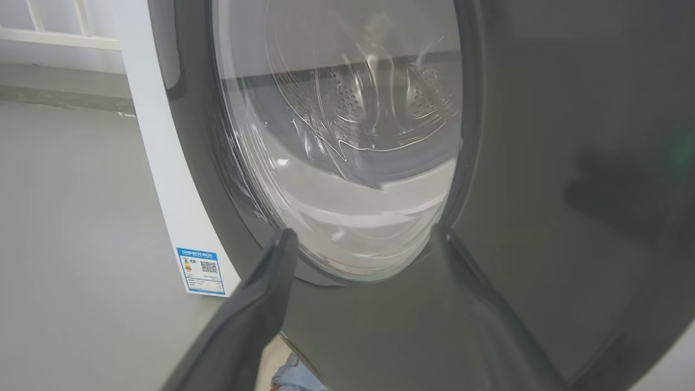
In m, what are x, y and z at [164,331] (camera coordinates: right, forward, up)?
(-0.306, 0.605, -0.228)

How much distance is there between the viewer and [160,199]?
0.52 m

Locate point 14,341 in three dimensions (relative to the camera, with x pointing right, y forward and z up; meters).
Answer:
(-0.530, 0.568, -0.233)

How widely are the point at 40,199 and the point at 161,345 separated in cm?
56.5

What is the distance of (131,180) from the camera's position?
94.2 cm

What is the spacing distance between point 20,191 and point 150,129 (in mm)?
691

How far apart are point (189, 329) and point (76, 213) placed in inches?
18.02

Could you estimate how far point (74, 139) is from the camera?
43.01 inches

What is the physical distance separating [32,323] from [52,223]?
27.7cm

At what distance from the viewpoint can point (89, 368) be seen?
54.7 cm

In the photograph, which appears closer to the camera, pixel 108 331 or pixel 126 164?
pixel 108 331

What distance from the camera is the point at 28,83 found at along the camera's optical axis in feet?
3.91

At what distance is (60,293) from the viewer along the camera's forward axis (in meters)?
0.65

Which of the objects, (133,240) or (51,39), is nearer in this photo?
(133,240)

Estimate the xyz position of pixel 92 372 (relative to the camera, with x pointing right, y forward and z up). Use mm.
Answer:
(-384, 543, -266)

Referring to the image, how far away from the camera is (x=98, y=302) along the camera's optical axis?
2.096ft

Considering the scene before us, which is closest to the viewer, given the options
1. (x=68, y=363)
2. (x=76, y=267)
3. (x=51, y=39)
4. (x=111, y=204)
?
(x=68, y=363)

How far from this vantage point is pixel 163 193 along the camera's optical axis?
20.24 inches

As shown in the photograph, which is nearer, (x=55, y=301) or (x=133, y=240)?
(x=55, y=301)

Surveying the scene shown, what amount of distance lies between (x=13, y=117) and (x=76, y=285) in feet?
3.03

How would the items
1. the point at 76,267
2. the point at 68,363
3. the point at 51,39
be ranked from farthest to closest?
the point at 51,39 → the point at 76,267 → the point at 68,363

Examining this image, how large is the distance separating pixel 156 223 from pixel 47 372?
1.121ft

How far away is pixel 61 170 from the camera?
95.1 centimetres
